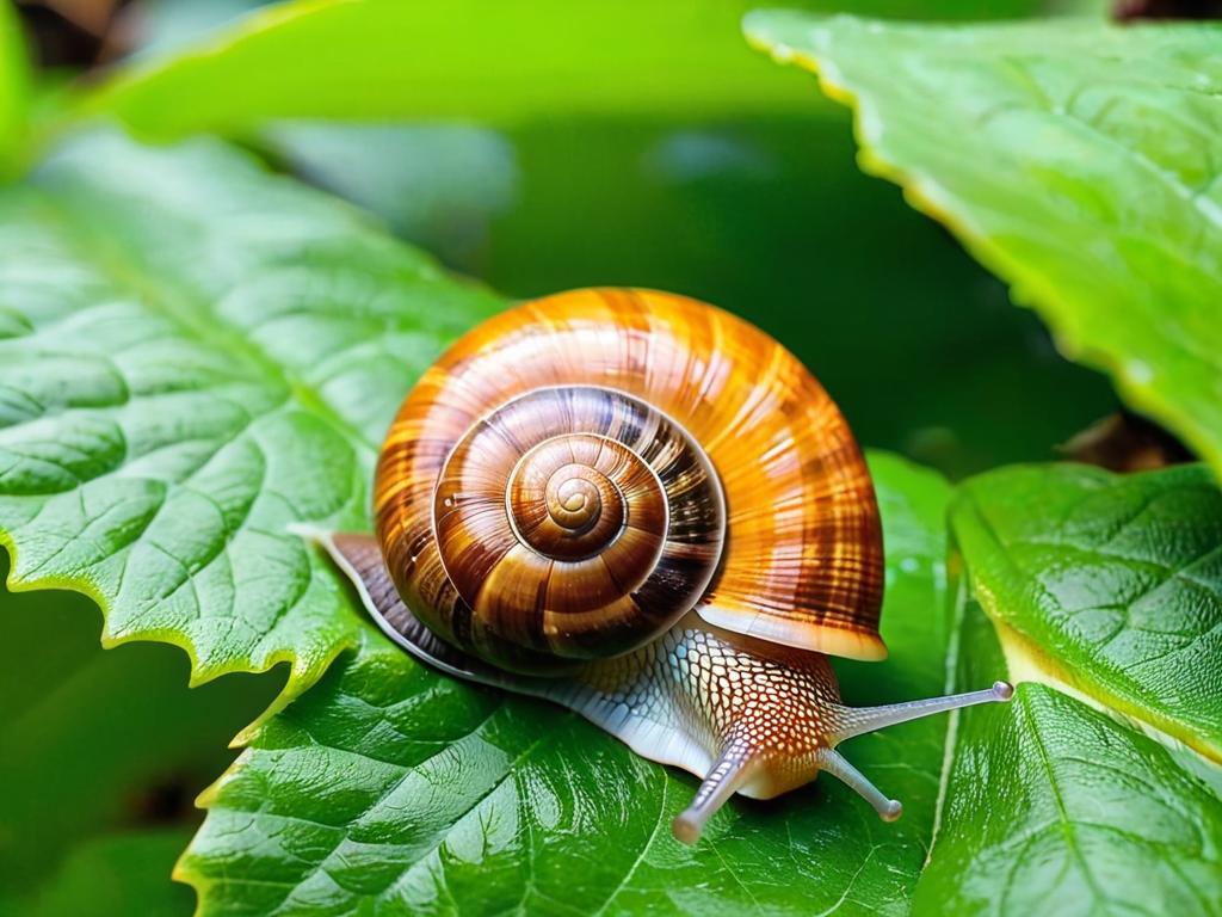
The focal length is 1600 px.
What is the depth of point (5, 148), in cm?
14.4
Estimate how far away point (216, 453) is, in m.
0.11
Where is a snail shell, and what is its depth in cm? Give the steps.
Location: (641, 540)
Opposite edges: (415, 388), (924, 715)
Size in the image = √((924 - 415)² + (715 - 388)²) = 605 px
Physical size ≈ 4.0 cm
Depth = focal length × physical size / size in the image = 1600 × 4.0 / 605 = 10.6 cm
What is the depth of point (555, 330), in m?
0.11
